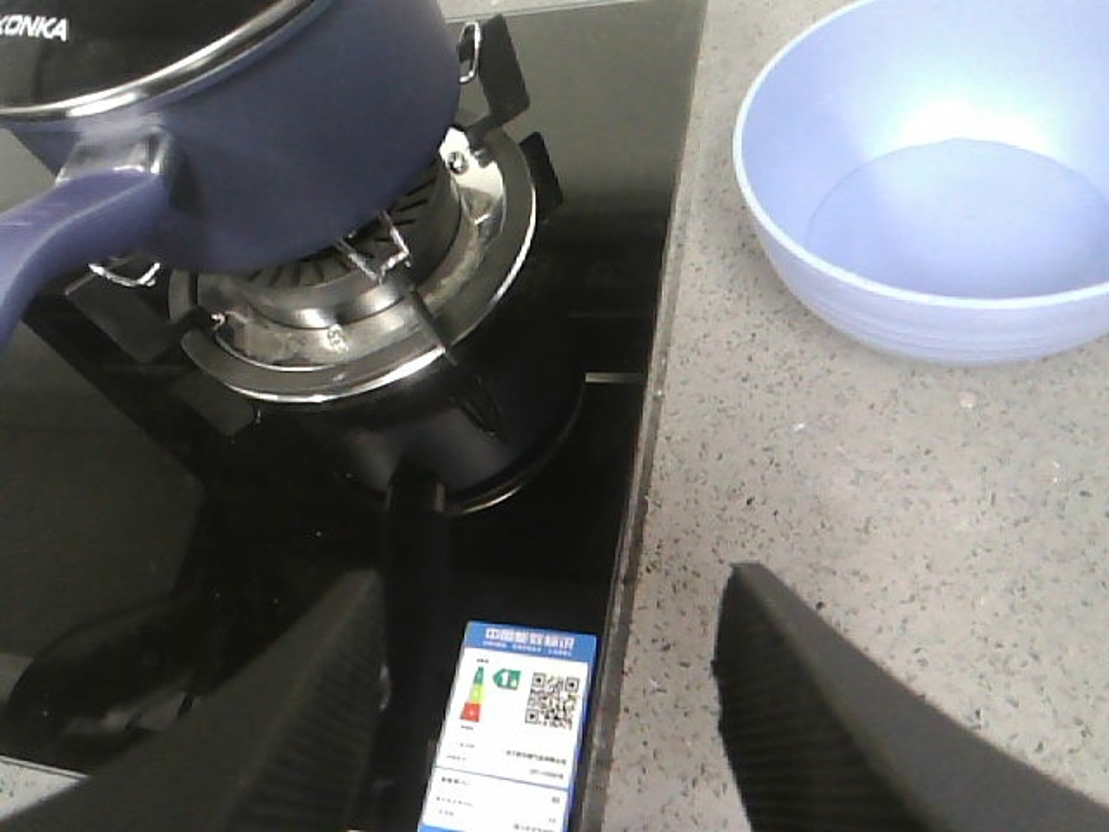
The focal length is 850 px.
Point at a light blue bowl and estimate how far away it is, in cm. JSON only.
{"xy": [922, 143], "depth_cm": 33.7}
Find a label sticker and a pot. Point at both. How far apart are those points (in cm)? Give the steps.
Label sticker: pixel (510, 741), depth ≈ 26.6 cm
Pot: pixel (217, 137), depth ≈ 26.7 cm
Gap in the image plane ≈ 20.9 cm
Depth gap = 26.7 − 26.6 = 0.1 cm
Distance = √(gap in the image plane² + depth gap²) = √(20.9² + 0.1²) = 20.9 cm
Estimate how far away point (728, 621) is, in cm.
11.0
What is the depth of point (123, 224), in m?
0.242
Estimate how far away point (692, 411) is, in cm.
32.1
